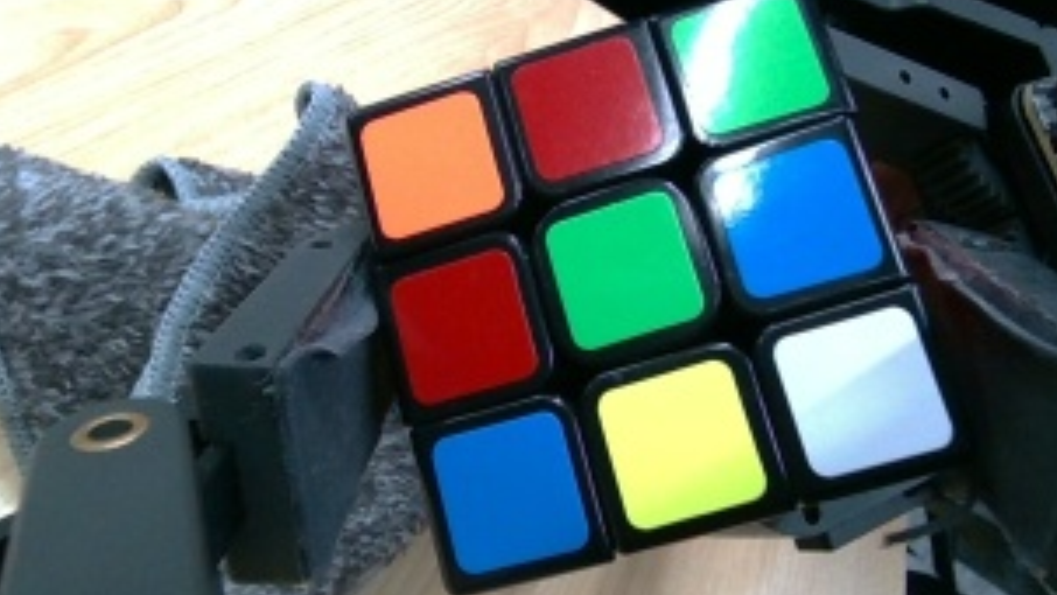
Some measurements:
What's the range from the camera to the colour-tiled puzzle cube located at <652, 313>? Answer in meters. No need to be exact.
0.10 m
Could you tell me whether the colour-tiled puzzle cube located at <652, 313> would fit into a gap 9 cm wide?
Yes
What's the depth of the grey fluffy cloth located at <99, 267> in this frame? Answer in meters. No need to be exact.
0.16 m
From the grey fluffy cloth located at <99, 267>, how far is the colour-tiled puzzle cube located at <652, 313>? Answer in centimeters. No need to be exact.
13 cm
